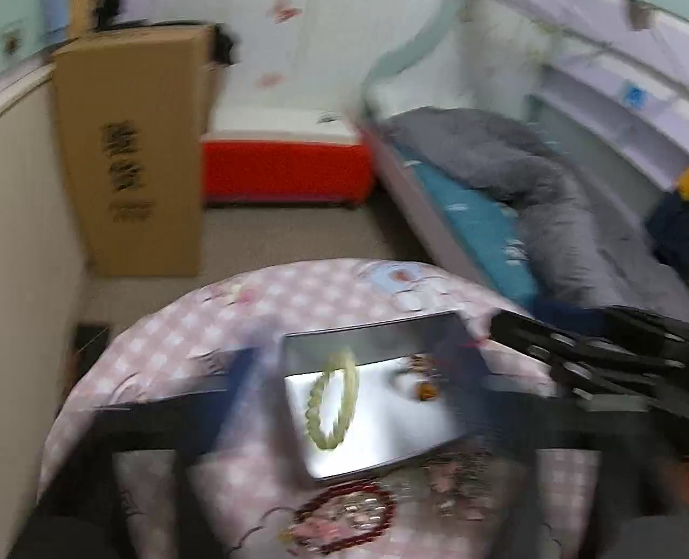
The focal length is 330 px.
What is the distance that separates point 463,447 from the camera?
238 millimetres

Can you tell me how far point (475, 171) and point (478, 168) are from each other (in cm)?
2.0

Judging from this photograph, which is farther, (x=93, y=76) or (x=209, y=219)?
(x=209, y=219)

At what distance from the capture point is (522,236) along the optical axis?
1.01 meters

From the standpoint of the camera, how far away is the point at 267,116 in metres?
1.35

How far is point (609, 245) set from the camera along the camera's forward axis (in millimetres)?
946

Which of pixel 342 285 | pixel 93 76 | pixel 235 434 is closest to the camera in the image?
pixel 235 434

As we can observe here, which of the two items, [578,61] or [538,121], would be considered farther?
[538,121]

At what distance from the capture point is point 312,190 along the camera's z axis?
145.0 centimetres

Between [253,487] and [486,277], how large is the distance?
840mm

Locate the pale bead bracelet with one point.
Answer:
[333, 406]

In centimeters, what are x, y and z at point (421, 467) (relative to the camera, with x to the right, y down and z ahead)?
(5.5, 14.4, 21.9)

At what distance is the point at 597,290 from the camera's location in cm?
64.4

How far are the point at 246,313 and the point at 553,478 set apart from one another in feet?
1.06

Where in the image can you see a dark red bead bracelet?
(349, 519)

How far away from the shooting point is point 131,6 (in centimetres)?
77.1

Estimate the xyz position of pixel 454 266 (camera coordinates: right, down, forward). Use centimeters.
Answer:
(34.5, -3.8, 101.4)

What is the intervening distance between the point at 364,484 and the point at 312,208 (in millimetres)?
1478

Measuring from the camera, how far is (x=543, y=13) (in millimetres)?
1212
